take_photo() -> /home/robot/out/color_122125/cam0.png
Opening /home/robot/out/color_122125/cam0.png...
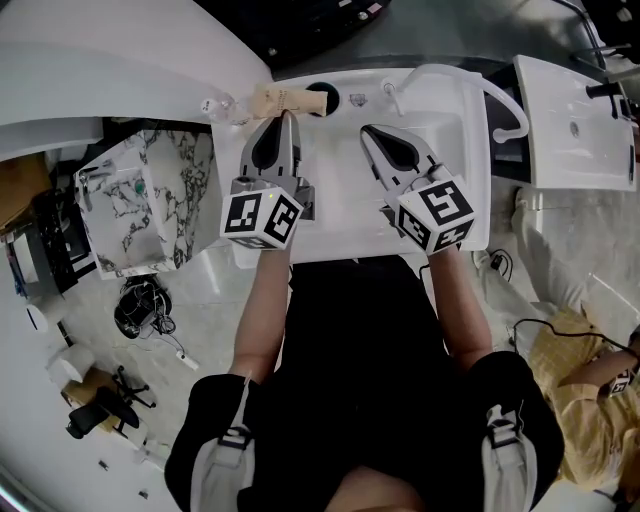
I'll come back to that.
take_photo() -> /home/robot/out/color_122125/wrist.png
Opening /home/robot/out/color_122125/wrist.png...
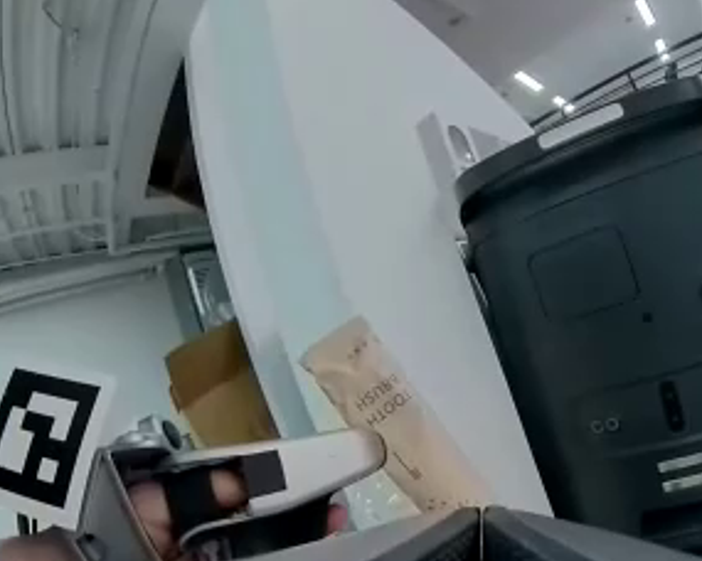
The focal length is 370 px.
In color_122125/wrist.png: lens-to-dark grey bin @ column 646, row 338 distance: 42 centimetres.
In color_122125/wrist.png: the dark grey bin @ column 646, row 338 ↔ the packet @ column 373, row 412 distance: 47 centimetres.
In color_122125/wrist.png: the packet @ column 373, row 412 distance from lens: 21 centimetres.
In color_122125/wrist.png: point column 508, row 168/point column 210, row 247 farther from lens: Point column 210, row 247.
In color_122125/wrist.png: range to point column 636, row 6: 370 centimetres.
